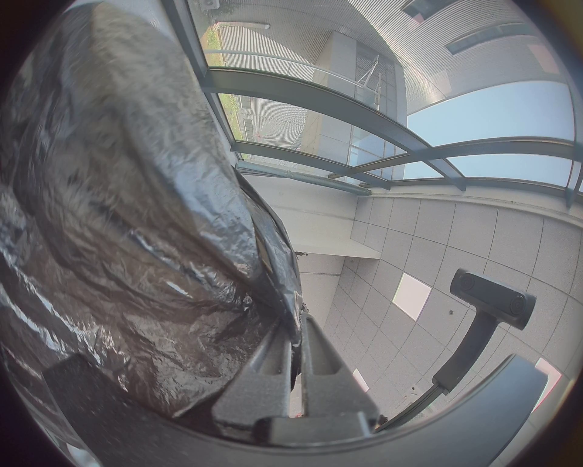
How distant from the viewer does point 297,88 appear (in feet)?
2.470

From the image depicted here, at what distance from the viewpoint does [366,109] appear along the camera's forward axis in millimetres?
839

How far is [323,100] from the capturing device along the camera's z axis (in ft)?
2.638

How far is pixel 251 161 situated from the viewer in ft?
9.657

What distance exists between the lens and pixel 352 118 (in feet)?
2.815

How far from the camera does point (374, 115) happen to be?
2.783 feet

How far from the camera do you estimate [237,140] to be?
2.074 meters

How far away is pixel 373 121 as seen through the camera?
86.7cm

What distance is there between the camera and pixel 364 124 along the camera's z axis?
2.858 feet
